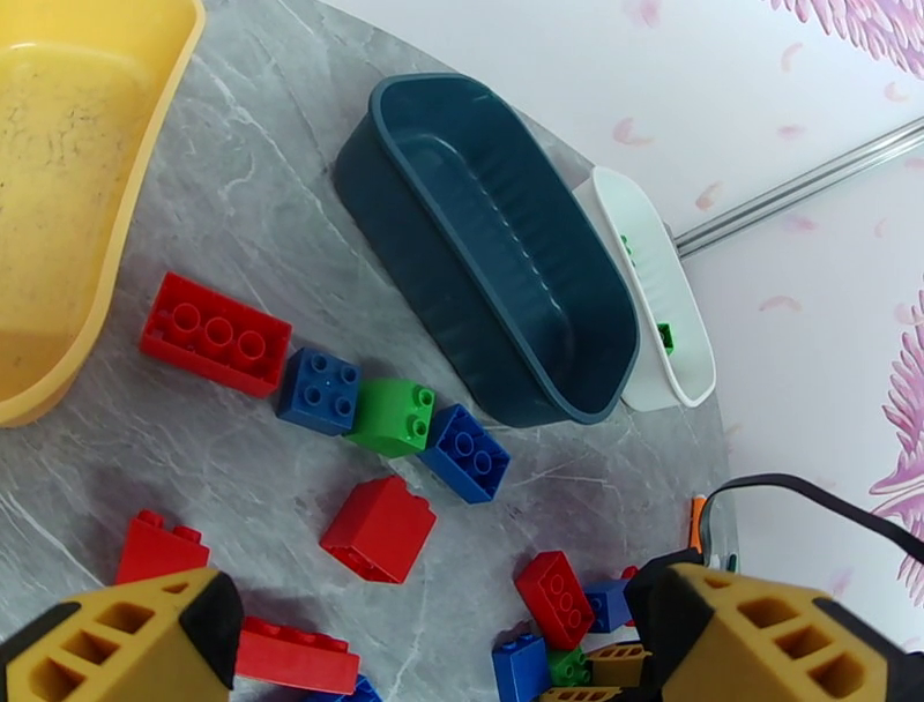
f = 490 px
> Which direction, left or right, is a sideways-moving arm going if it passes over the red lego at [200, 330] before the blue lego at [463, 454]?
right
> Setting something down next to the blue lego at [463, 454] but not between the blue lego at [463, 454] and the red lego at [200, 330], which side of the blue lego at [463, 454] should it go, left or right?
right
